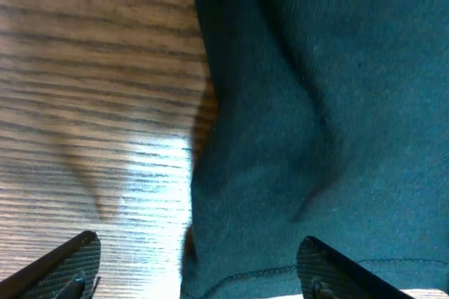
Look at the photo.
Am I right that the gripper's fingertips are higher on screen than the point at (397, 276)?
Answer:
Yes.
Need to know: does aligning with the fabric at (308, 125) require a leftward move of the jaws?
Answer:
No.
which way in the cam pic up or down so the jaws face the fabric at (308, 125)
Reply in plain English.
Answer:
In the picture, up.
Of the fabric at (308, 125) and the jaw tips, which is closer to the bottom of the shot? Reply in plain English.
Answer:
The jaw tips are closer to the bottom edge than the fabric at (308, 125).
